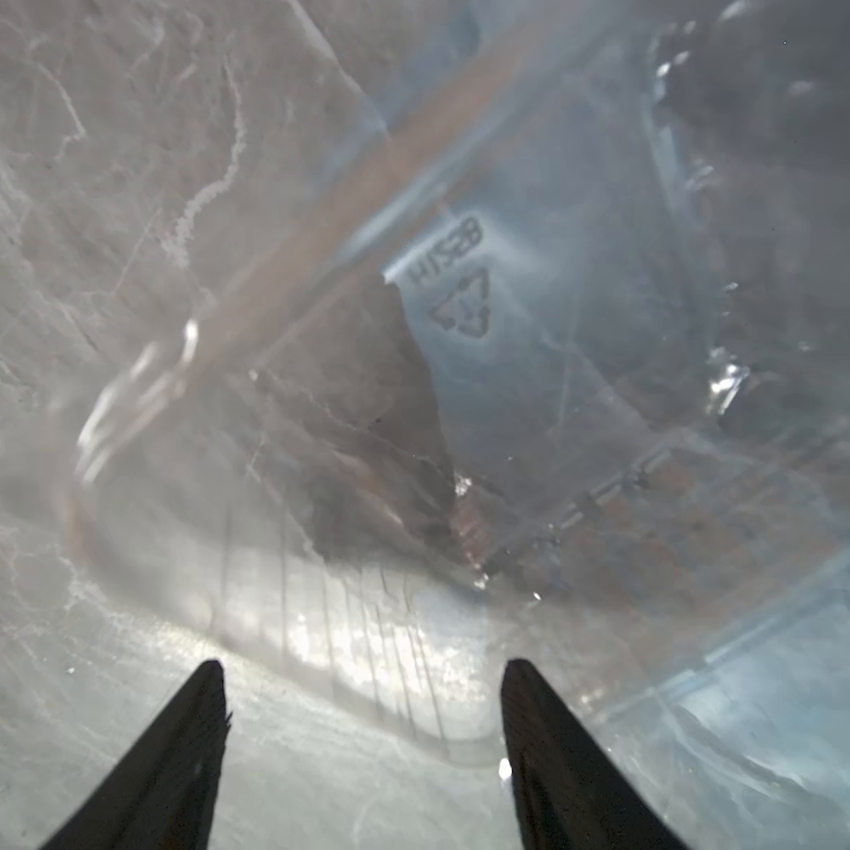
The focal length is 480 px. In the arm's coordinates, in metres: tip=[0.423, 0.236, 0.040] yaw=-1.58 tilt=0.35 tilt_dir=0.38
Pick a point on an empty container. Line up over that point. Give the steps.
Empty container: at (347, 632)
Going straight down, the gripper lands at: (383, 617)
Error right in the image ≈ -0.010 m
Error up in the image ≈ -0.005 m
Image right, in the arm's axes = (cos(yaw), sin(yaw)) = (cos(-1.58), sin(-1.58)) = (-0.009, -1.000)
Image up, in the arm's axes = (-sin(yaw), cos(yaw)) = (1.000, -0.009)
Move = error right × image right + error up × image up = -0.010 × (-0.009, -1.000) + (-0.005) × (1.000, -0.009) = (-0.005, 0.010) m
New position = tip + move = (0.423, 0.236) + (-0.005, 0.010) = (0.418, 0.246) m
Distance to move = √((-0.005)² + 0.010²) = 0.011 m
Lined up before moving (within 0.02 m)? 0.011 < 0.02, so yes
